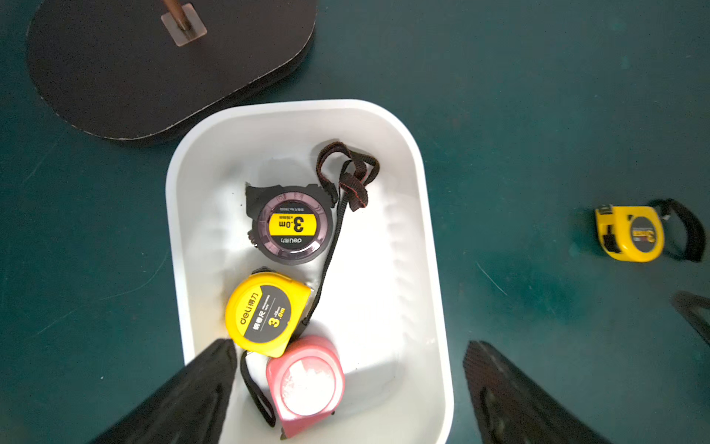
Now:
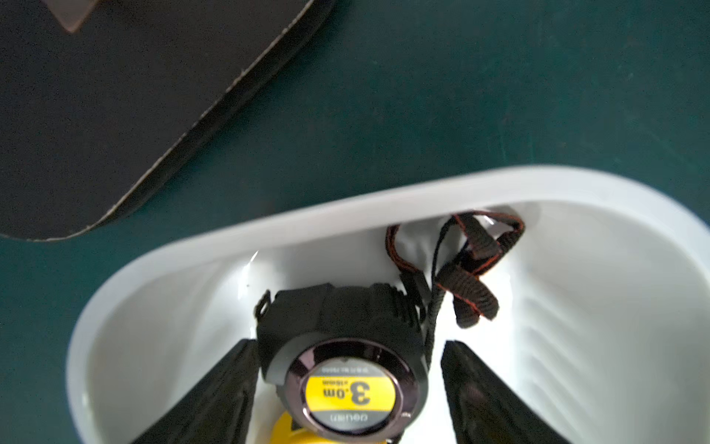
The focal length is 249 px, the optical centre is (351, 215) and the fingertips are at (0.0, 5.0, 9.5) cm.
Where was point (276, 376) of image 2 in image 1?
[254, 216]
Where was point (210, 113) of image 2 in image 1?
[238, 91]
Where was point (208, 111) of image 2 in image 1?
[238, 89]
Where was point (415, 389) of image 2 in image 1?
[327, 218]
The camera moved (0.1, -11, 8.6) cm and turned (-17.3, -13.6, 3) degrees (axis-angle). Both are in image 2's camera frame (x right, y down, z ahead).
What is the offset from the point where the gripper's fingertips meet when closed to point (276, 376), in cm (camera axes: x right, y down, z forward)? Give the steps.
In image 1: (254, 216)
Lens distortion: small
Corrected for the turn = (254, 216) rotated by (17.3, 13.6, -3) degrees = (313, 144)
Shift in y = 144 - 376 = -232 px
Pixels from centre = 144 - 215 = -71 px
Depth = (focal length * move down - pixels from centre * move ahead) / shift = (249 * (-11) - (-71) * 8.6) / (-232) = (-2739 - (-610.6)) / (-232) = -2128.4 / (-232) = 9.2 cm
Right of the camera ≈ -2.8 cm
Down from the camera ≈ 5.6 cm
Offset = (right, down, depth) - fingertips = (-2.8, 5.6, 9.2) - (0.0, 5.0, 9.5) = (-2.8, 0.6, -0.3) cm
Between the fingers? maybe
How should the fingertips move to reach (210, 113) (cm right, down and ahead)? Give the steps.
In image 1: (238, 91)
Lens distortion: small, but non-square pixels can throw off triangulation
Depth ≈ 8.9 cm
Right of the camera ≈ -5.0 cm
Down from the camera ≈ -3.4 cm
Offset = (right, down, depth) - fingertips = (-5.0, -3.4, 8.9) - (0.0, 5.0, 9.5) = (-5.0, -8.4, -0.6) cm
Between the fingers? no
